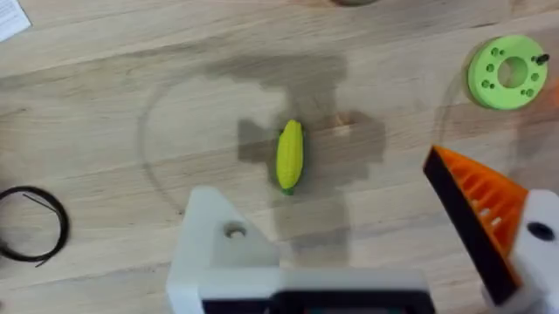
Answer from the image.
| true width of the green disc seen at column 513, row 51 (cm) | 9.5 |
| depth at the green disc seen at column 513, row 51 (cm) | 39.3 |
